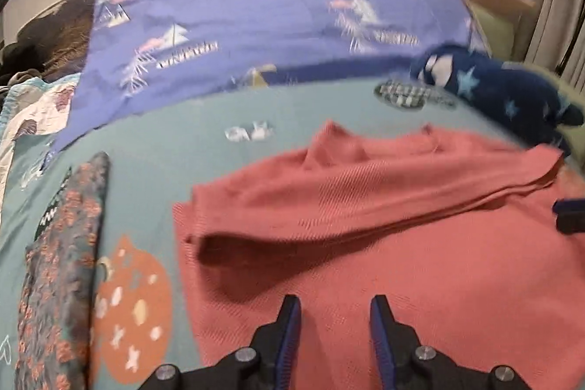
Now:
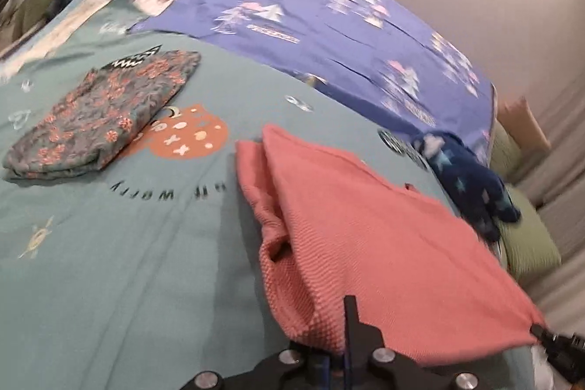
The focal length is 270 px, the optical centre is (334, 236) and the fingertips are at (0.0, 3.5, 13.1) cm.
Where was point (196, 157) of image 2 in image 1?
[151, 367]
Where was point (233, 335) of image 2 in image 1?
out of view
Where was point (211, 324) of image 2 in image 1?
out of view
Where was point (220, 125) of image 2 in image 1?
[154, 272]
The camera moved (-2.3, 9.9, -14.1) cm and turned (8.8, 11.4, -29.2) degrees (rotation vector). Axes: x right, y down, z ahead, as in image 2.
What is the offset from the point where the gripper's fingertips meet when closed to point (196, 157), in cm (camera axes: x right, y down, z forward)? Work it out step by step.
Match in image 1: (151, 367)
Lens distortion: too large to triangulate
Estimated depth: about 22.5 cm
Right of the camera: about -13.1 cm
Down from the camera: about -7.5 cm
Offset = (right, down, depth) - fingertips = (-13.1, -7.5, 22.5) - (0.0, 3.5, 13.1) = (-13.1, -11.0, 9.4) cm
Between the fingers? no
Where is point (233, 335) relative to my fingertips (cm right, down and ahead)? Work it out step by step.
Match in image 1: out of view, so can't triangulate
Estimated depth: about 14.6 cm
Right of the camera: about -6.1 cm
Down from the camera: about 5.9 cm
Offset = (right, down, depth) - fingertips = (-6.1, 5.9, 14.6) - (0.0, 3.5, 13.1) = (-6.1, 2.4, 1.5) cm
Between the fingers? no
